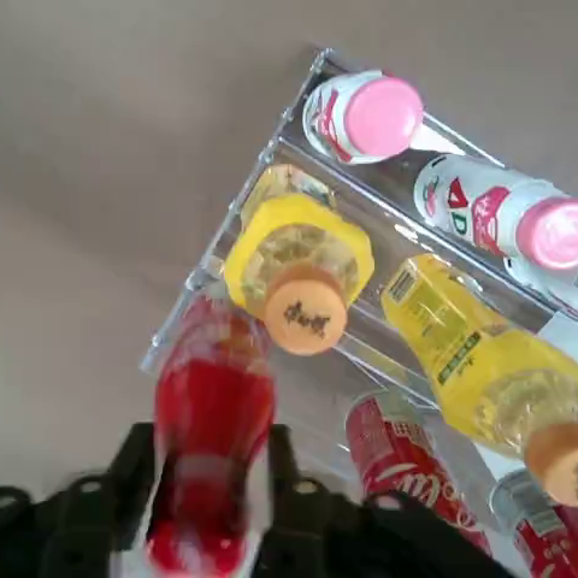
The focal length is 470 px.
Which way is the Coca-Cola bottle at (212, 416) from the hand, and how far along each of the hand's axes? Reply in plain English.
Reaching the Coca-Cola bottle at (212, 416) means the fingers travel 0.1 cm right, 1.5 cm up and 1.1 cm back.
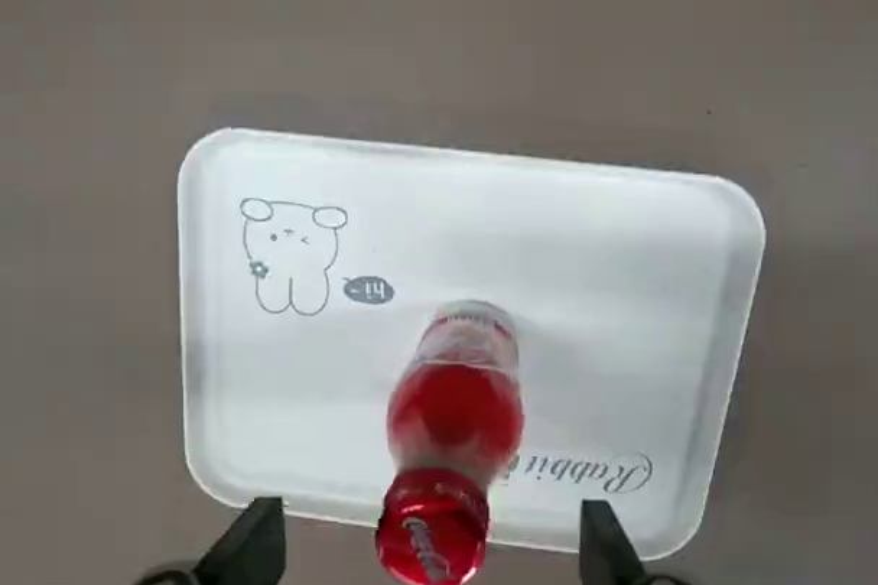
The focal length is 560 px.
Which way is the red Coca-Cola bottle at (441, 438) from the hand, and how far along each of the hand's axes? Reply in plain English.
Reaching the red Coca-Cola bottle at (441, 438) means the fingers travel 0.1 cm right, 1.7 cm up and 1.4 cm forward.
